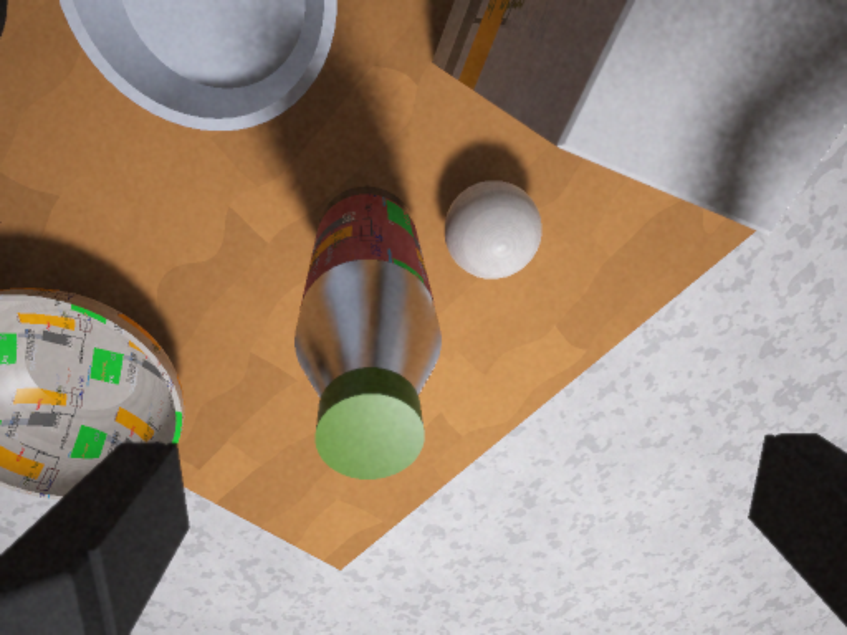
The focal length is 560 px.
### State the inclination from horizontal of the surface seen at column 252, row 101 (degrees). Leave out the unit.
68

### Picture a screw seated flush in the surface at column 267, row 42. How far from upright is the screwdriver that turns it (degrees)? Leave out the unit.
0

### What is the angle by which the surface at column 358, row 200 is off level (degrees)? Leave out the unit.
90

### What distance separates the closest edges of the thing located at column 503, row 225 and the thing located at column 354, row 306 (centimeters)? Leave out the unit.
1.3

